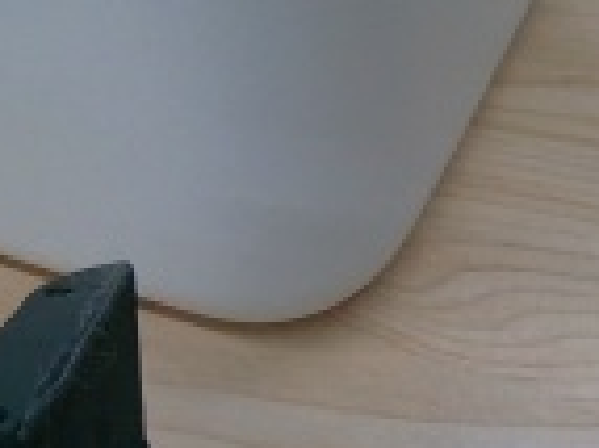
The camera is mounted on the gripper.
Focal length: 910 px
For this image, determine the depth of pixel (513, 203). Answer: Approximately 21.2 cm.
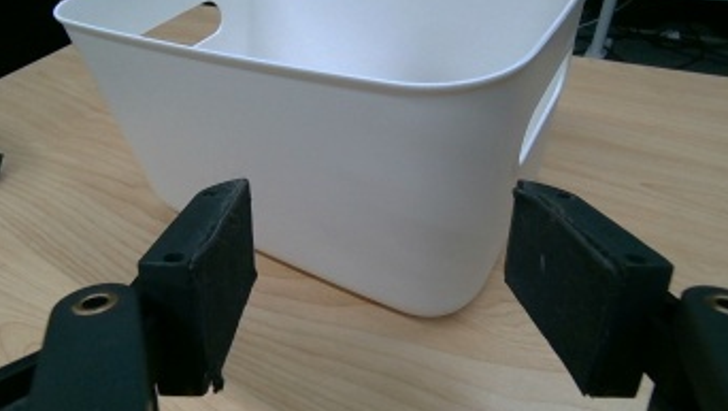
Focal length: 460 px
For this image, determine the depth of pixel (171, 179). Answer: Approximately 28.4 cm.
